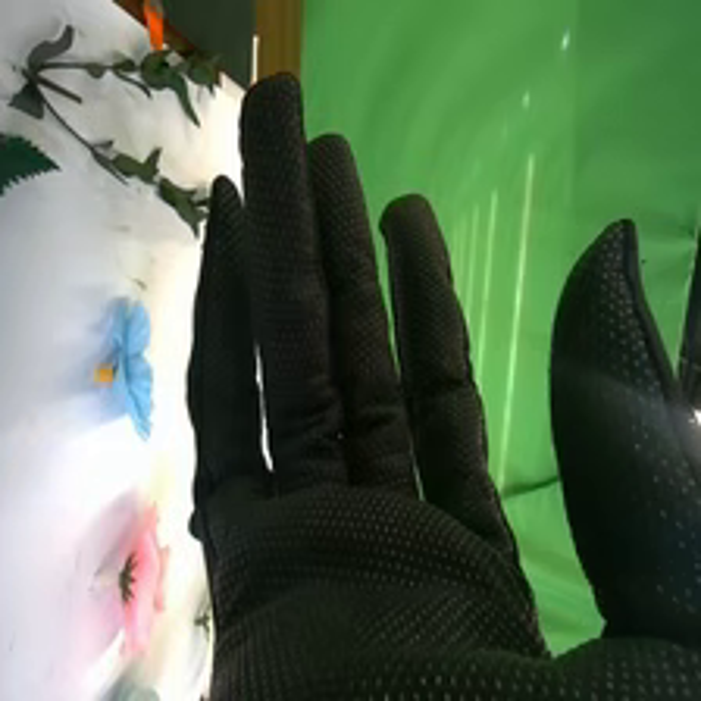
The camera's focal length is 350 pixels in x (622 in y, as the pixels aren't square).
**Question:** Is it the case that the point at (x=658, y=45) lies farther from the camera than the point at (x=73, y=98)? (Y/N)
**Answer:** Y

**Question:** Give me the direct distance from the point at (x=73, y=98) to the point at (x=539, y=86). Use cm.
**Answer:** The distance is about 131.5 cm.

**Question:** What is the direct line distance between the point at (x=496, y=433) and the point at (x=123, y=211)? Use cm.
**Answer:** Straight line: 127.0 cm.

**Question:** i need the depth for the point at (x=496, y=433)
Use cm.
**Answer:** The depth is 127.4 cm.

**Question:** whats closer to the camera the point at (x=123, y=211) or the point at (x=567, y=611)
**Answer:** The point at (x=123, y=211) sits closer.

